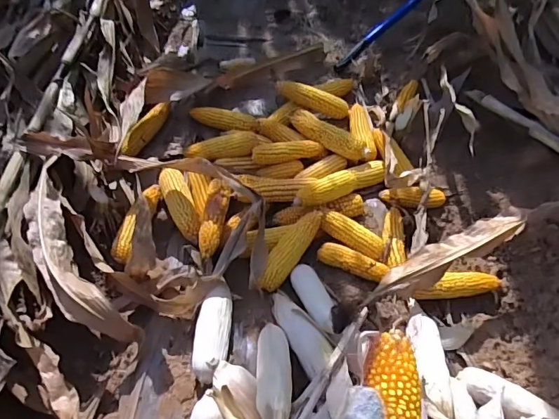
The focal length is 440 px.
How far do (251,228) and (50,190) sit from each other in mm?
398

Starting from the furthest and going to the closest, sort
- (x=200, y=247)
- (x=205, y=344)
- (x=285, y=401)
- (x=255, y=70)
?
(x=255, y=70) > (x=200, y=247) > (x=205, y=344) > (x=285, y=401)

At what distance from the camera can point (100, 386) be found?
0.77m

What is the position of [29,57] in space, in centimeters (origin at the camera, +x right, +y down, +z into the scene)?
(-57.1, -34.8, 99.9)

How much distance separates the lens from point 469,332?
827 millimetres

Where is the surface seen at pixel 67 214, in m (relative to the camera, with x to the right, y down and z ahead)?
(-0.411, 0.009, 0.845)

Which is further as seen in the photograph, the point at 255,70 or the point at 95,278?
the point at 255,70

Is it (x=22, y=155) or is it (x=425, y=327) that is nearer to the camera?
(x=425, y=327)

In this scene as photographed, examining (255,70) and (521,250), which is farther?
(255,70)

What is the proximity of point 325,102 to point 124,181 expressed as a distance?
0.53 meters

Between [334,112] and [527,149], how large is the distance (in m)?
0.45

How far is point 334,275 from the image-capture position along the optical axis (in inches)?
34.08

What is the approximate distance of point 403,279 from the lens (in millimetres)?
792

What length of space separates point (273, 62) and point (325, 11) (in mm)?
374

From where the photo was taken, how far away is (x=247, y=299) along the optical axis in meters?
0.86

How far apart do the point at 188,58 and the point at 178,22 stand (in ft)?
0.63

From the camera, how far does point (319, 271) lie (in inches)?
34.40

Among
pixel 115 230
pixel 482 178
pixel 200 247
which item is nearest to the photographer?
pixel 200 247

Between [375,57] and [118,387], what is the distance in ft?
3.42

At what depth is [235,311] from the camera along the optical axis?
84.3 centimetres

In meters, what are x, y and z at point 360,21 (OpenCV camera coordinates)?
(0.264, -0.614, 1.426)

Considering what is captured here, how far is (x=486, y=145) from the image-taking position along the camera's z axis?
3.589 feet

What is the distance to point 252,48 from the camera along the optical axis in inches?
52.68
